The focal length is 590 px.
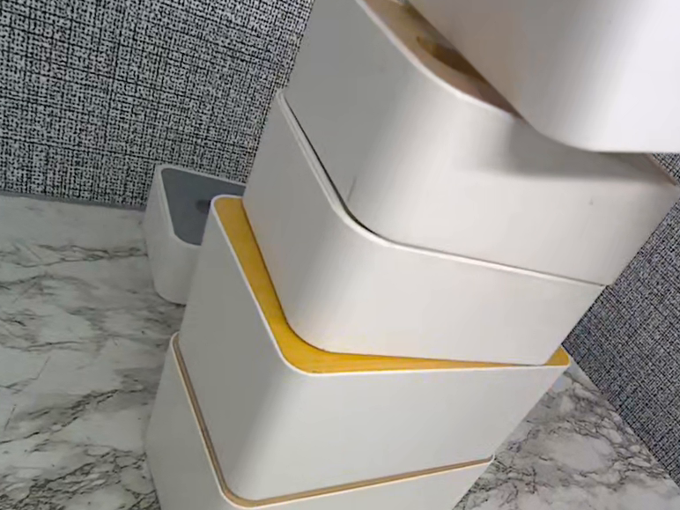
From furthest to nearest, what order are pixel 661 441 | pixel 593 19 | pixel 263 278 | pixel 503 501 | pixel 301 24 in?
pixel 661 441 > pixel 301 24 > pixel 503 501 > pixel 263 278 > pixel 593 19

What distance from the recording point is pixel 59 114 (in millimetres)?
600

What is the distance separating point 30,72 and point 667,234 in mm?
735

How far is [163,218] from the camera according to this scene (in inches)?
21.27

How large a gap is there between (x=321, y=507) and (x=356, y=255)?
0.535 ft

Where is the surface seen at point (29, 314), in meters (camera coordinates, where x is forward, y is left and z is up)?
(0.471, 0.227, -0.046)

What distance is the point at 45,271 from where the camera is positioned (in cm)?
51.3

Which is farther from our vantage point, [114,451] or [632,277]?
[632,277]

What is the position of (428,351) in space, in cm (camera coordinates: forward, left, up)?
(29.0, -4.6, -4.6)

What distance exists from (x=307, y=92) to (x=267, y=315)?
0.097m

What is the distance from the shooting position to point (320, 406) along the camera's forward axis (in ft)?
0.880

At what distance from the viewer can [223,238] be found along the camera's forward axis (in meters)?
0.309

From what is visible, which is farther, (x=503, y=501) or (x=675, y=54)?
(x=503, y=501)

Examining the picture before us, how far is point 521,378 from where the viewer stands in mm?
338

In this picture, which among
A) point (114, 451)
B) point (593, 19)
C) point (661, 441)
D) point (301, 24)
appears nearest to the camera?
point (593, 19)

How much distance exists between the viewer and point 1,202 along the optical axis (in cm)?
55.9

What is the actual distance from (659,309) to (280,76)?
0.556m

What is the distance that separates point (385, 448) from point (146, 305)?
28.4 centimetres

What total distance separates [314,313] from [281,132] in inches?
3.41

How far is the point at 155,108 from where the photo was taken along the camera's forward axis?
63.5 centimetres

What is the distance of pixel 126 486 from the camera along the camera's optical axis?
0.385m

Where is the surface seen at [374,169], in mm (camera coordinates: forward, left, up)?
(233, -15, 29)

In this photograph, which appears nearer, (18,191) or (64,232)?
(64,232)
